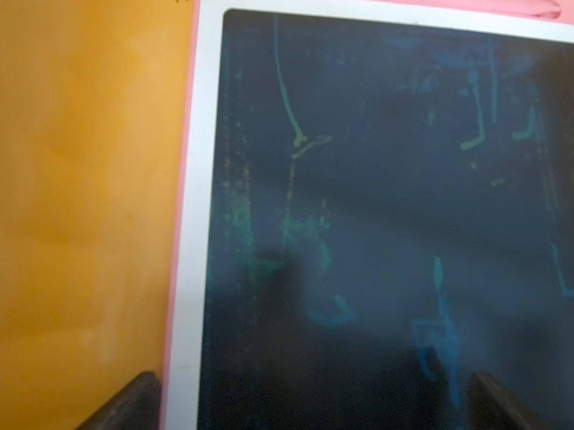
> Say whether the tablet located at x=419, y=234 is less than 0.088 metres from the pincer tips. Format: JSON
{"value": true}
